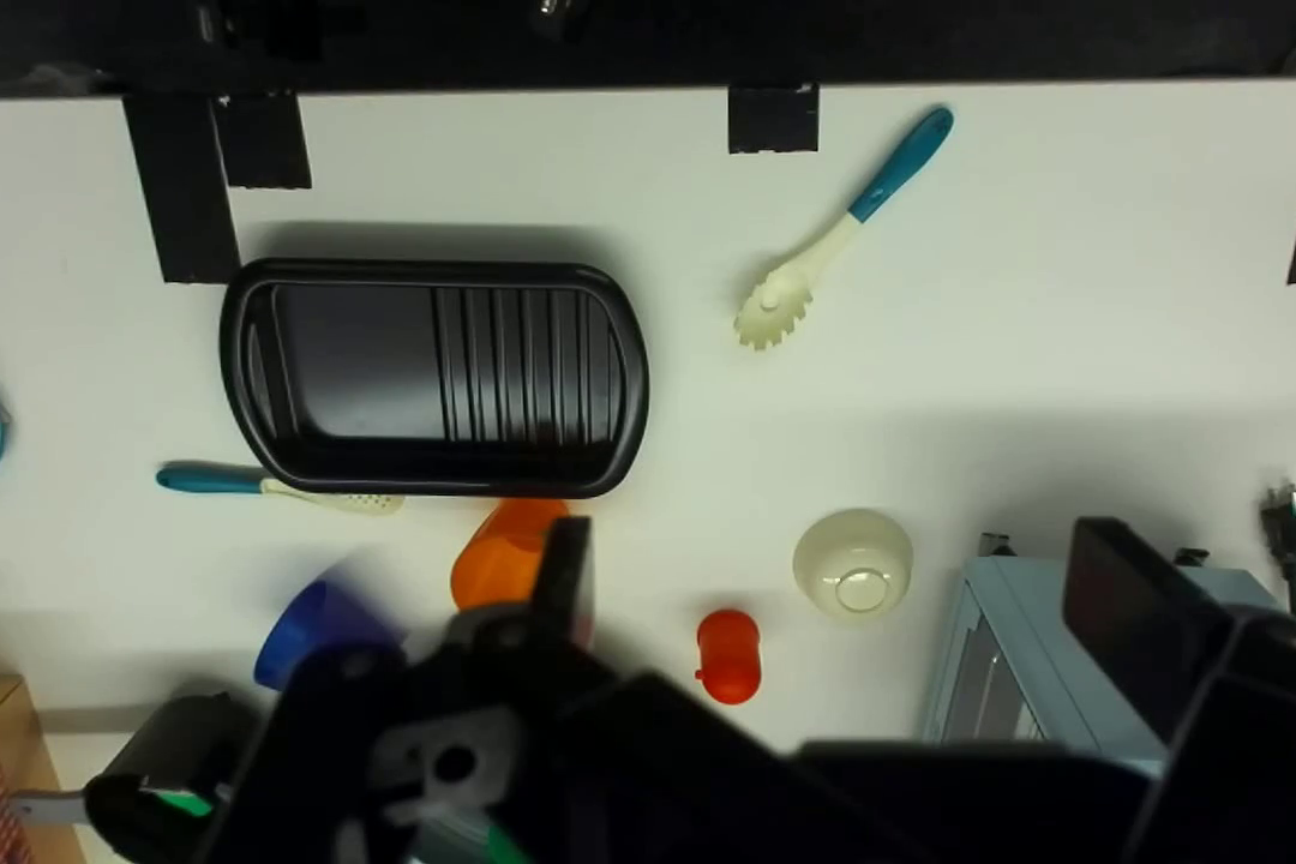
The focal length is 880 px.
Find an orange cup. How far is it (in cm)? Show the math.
Pixel: (495, 568)
Opposite edges: (479, 606), (529, 499)
Apparent span = √((529 - 479)² + (606 - 499)²) = 118 px
Real span ≈ 7.4 cm
Depth = focal length × real span / apparent span = 880 × 7.4 / 118 = 55.2 cm
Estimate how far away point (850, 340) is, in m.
0.542
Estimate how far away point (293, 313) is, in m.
0.539
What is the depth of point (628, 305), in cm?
51.1
